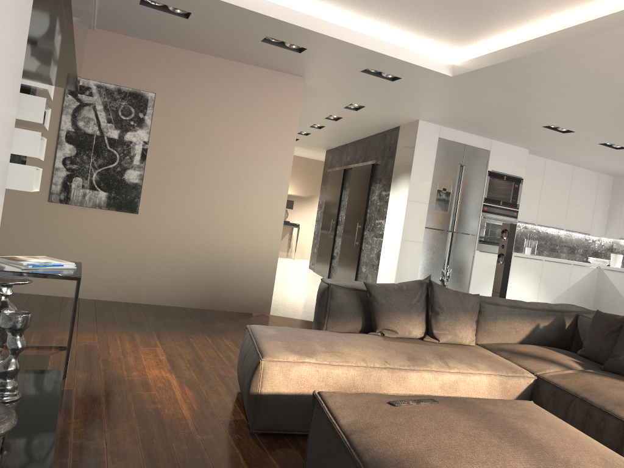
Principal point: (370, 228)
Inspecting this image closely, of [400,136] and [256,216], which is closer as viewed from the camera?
[256,216]

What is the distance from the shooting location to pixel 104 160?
16.4ft

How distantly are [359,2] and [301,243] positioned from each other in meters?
9.69

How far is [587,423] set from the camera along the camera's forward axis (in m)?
2.58

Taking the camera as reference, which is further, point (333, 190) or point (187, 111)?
point (333, 190)

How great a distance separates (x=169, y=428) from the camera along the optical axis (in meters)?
2.51

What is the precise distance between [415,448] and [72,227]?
14.6 ft

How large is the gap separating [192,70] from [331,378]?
380 cm

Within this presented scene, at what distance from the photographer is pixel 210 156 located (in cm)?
533

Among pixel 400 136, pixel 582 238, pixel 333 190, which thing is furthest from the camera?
pixel 333 190

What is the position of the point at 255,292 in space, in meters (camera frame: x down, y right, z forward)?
(0.66, -1.19, 5.54)

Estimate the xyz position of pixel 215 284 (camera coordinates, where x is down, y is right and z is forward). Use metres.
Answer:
(0.57, -1.57, 5.41)

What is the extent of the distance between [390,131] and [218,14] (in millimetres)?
3885

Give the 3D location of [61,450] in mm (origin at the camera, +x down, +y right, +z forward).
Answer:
(890, -1243, 2149)

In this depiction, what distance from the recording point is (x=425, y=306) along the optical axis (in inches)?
134

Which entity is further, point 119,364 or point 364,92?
point 364,92

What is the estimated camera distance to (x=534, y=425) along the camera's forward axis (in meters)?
1.99

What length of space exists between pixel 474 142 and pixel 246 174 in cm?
326

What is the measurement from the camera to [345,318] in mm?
3375

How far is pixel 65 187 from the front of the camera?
16.1 ft

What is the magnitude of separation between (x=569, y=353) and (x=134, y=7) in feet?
13.5

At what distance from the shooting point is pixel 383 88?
5519mm

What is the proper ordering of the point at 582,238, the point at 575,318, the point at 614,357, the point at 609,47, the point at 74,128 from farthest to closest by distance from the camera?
the point at 582,238 → the point at 74,128 → the point at 575,318 → the point at 609,47 → the point at 614,357
